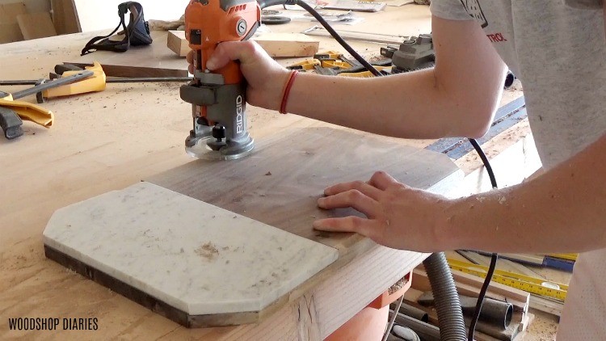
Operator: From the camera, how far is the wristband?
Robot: Roughly 118.4 centimetres
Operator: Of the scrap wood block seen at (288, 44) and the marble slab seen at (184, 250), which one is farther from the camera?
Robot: The scrap wood block
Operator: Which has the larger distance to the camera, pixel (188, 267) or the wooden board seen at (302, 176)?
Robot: The wooden board seen at (302, 176)
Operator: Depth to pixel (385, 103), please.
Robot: Roughly 115.8 centimetres
